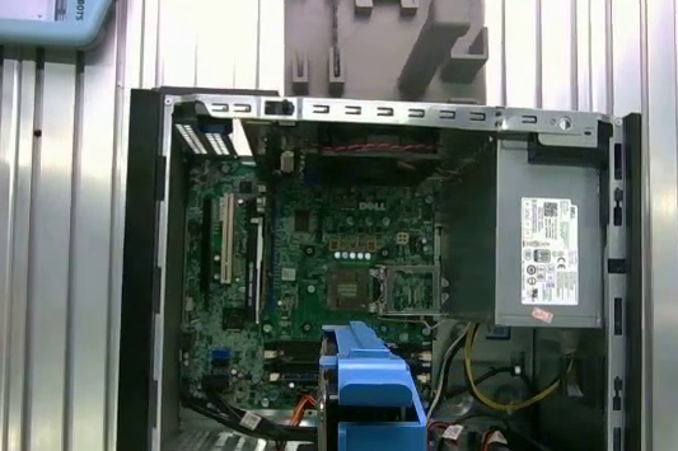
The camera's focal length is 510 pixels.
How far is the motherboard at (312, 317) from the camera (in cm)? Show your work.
Real span ≈ 20.5 cm
Endpoints: (310, 392), (316, 181)
Span in the image = √((316 − 310)² + (392 − 181)²) = 211 px
Distance from the camera = focal length × real span / span in the image = 510 × 20.5 / 211 = 49.5 cm
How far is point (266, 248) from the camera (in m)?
0.439
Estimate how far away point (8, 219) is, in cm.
50.0
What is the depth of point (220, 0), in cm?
52.3
